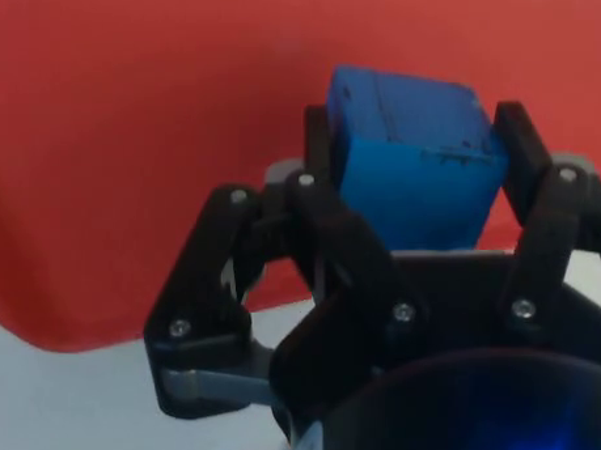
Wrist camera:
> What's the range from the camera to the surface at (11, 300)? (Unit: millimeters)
approximately 404 mm
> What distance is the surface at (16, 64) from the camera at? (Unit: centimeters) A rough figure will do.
approximately 36 cm
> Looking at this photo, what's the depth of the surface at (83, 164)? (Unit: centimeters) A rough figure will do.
approximately 39 cm
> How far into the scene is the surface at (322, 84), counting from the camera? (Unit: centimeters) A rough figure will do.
approximately 37 cm
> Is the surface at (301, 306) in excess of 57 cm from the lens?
no
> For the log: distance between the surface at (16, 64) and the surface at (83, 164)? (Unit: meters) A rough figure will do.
approximately 0.05 m
